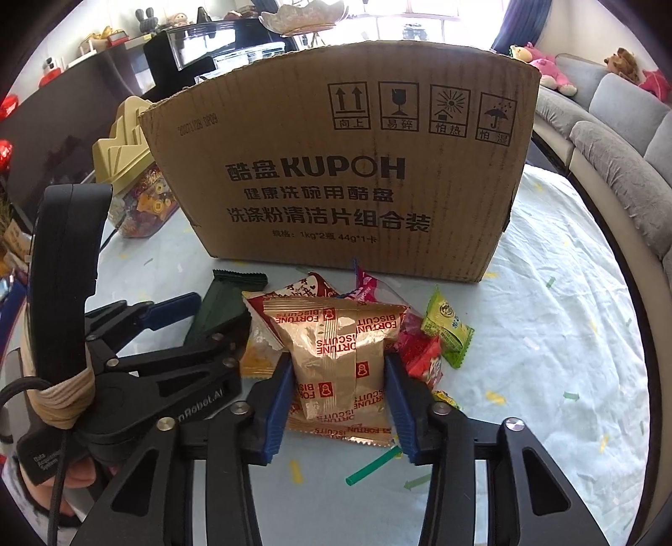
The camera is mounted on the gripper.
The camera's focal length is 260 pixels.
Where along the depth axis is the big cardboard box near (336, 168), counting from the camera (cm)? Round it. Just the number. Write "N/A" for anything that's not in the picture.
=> 12
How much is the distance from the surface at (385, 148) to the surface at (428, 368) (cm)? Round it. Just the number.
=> 10
